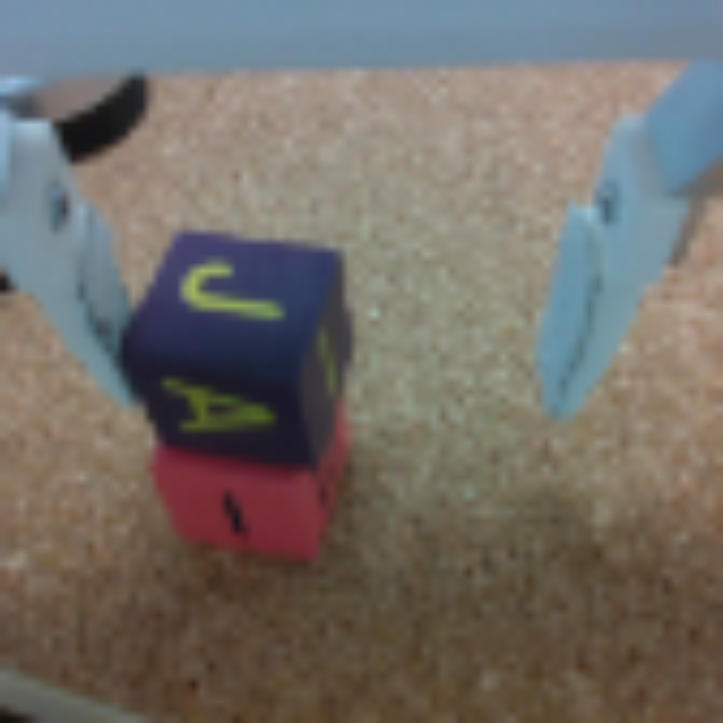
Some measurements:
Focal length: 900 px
Measured point to point, the spot at pixel [167, 348] and the pink block at [253, 486] are 39 mm apart.
The estimated depth of the spot at pixel [443, 124] from the camera is 318 mm.
Comparing how far the spot at pixel [546, 520] and the spot at pixel [167, 348] are from the camera, the farther is the spot at pixel [546, 520].
The pink block at [253, 486] sits 193 mm from the camera.
